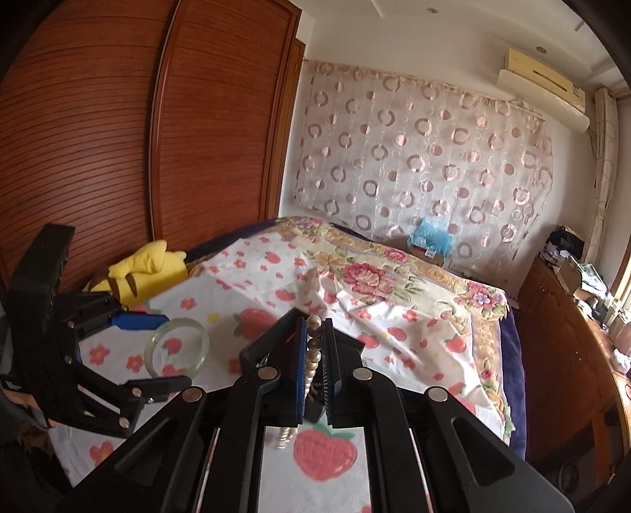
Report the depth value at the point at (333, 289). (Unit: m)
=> 0.98 m
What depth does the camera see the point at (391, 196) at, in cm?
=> 193 cm
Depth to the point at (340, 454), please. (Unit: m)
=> 0.23 m
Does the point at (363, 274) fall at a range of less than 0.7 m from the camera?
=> no
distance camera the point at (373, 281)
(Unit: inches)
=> 44 in
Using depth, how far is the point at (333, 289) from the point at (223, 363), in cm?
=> 69 cm
